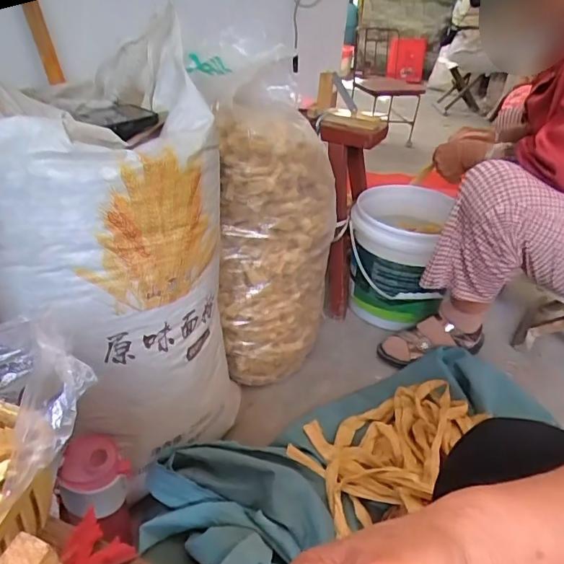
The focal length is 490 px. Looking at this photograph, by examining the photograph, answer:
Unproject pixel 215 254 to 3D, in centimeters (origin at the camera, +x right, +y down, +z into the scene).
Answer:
(-9.0, -3.6, 66.5)

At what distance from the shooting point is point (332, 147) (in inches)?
41.29

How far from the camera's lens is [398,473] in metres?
0.731

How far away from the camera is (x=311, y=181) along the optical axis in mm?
836

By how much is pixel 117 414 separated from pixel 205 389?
0.141 metres

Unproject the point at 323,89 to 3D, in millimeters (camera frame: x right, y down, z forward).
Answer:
(95, -438, 1125)

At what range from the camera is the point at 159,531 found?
0.648m

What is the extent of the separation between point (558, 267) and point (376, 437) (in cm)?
42.1

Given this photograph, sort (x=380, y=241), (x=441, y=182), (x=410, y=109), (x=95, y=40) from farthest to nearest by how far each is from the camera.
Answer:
(x=410, y=109) > (x=441, y=182) > (x=380, y=241) > (x=95, y=40)

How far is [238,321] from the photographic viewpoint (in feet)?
2.878

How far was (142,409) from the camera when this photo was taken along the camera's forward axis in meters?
0.634

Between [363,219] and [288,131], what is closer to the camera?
[288,131]

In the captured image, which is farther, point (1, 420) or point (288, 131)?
point (288, 131)

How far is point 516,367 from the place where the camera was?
3.456ft

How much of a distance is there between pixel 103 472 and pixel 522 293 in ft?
3.246

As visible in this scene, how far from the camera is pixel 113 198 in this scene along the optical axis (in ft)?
1.668

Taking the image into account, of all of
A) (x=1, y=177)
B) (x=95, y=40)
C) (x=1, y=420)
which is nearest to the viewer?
(x=1, y=420)

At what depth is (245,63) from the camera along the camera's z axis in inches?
34.76

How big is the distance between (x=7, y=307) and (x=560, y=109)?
72.4cm

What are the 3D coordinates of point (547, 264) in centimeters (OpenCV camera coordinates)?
(44.7, -3.0, 83.2)

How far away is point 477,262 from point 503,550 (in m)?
0.667

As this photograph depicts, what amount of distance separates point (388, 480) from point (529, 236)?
1.446 feet

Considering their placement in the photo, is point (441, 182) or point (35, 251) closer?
point (35, 251)
